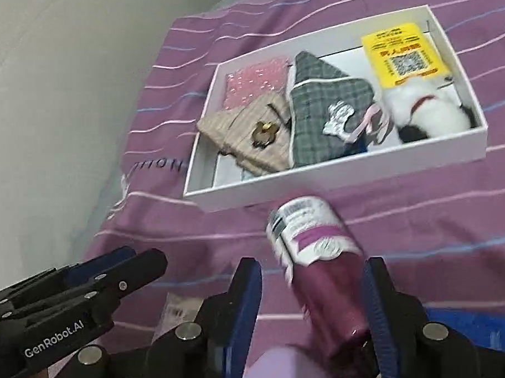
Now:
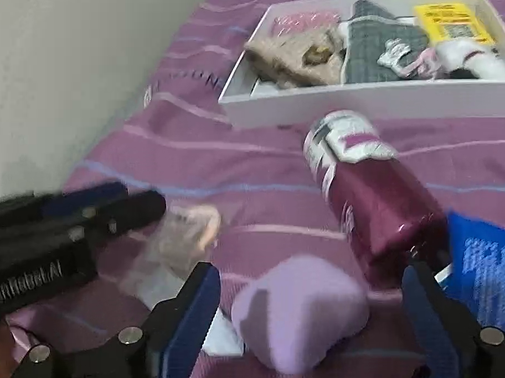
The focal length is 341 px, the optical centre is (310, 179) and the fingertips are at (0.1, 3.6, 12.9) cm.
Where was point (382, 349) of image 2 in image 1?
out of view
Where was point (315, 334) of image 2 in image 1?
out of view
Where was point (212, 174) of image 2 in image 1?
[193, 267]
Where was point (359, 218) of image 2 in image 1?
[318, 312]
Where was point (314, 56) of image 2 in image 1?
[261, 134]
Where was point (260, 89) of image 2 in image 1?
[221, 169]
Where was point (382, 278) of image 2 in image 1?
[342, 364]
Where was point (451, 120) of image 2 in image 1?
[406, 176]
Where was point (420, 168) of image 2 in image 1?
[377, 237]
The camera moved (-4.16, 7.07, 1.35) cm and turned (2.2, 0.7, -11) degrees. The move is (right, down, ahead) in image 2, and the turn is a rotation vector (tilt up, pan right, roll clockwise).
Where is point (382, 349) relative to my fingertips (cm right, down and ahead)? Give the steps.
Same point in image 1: out of view, so can't triangulate
Depth ≈ 14.2 cm
Right of the camera ≈ 3.4 cm
Down from the camera ≈ 8.0 cm
From the fingertips = (right, down, depth) - fingertips = (3.4, 8.0, 14.2) - (0.1, 3.6, 12.9) = (3.3, 4.4, 1.3) cm
Would closing now pinch that exact spot? no
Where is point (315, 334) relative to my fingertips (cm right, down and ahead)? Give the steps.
Same point in image 1: out of view, so can't triangulate
Depth ≈ 14.6 cm
Right of the camera ≈ 0.3 cm
Down from the camera ≈ 7.2 cm
From the fingertips = (right, down, depth) - fingertips = (0.3, 7.2, 14.6) - (0.1, 3.6, 12.9) = (0.2, 3.6, 1.7) cm
Would closing now pinch that exact spot? no
